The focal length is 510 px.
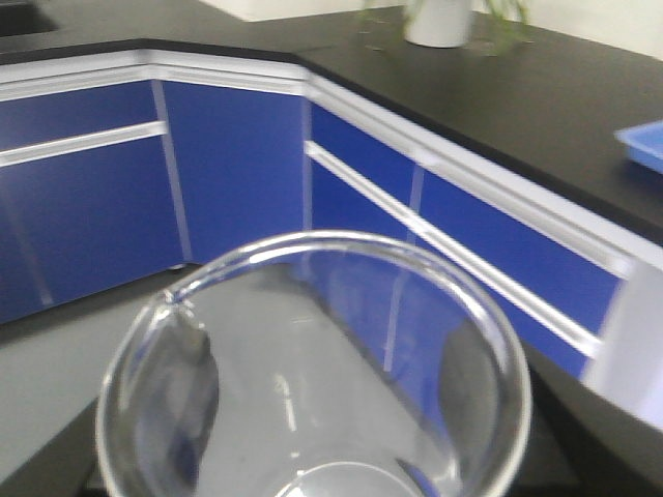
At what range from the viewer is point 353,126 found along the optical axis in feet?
3.58

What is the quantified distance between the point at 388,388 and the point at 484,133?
73.6 cm

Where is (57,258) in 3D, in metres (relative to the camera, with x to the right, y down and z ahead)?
(-0.721, 0.068, 1.361)

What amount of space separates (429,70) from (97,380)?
3.611ft

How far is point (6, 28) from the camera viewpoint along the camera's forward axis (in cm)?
134.4

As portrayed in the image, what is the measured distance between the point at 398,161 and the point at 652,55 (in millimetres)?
712

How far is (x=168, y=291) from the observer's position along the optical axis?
11.5 cm

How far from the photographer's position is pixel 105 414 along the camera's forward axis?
3.45 inches

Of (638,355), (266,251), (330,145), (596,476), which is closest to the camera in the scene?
(596,476)

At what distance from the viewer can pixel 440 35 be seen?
3.913ft

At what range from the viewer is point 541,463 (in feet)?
0.27

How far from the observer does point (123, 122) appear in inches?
50.15

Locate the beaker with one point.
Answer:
(311, 363)

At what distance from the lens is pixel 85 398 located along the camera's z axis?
1.25m

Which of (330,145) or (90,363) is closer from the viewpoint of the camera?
(330,145)

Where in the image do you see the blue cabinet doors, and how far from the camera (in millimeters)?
[93,217], 1358 millimeters

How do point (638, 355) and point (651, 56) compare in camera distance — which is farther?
point (651, 56)

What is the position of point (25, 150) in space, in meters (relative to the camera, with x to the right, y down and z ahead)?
(-0.706, -0.190, 1.192)

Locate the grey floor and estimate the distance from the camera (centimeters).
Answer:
[62, 363], 133.0 centimeters

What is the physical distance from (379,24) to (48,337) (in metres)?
1.24
